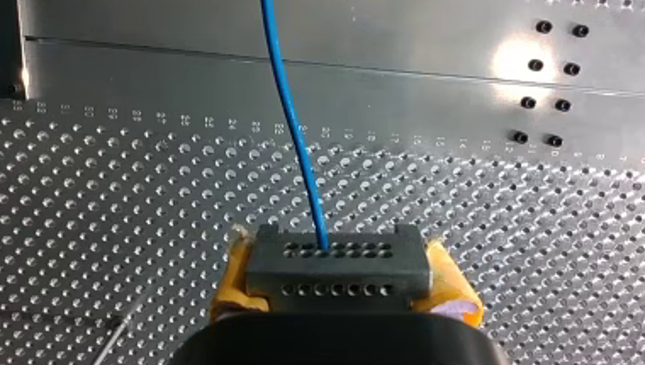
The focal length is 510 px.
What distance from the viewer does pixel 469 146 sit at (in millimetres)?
442

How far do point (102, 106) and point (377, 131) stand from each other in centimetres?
23.3

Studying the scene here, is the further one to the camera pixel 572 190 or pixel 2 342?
pixel 2 342

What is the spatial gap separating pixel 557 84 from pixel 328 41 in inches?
7.63

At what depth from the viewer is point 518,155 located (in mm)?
444

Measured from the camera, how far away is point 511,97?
1.409 ft

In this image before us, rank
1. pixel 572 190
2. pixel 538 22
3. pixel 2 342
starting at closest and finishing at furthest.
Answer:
pixel 538 22 < pixel 572 190 < pixel 2 342

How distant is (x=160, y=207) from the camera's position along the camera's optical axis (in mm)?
462

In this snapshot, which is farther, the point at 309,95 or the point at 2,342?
the point at 2,342

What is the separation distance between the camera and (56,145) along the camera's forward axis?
445 mm

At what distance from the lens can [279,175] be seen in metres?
0.45

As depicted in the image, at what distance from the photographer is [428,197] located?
1.498 feet

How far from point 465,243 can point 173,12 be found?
0.32 metres

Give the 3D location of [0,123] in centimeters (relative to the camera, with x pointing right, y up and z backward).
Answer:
(-27.3, 5.0, -44.0)

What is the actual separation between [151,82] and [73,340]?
269 millimetres

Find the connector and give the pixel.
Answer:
(338,270)

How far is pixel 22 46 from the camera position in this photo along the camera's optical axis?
418 mm

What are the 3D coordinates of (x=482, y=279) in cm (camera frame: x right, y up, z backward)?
(15.2, -9.2, -48.2)
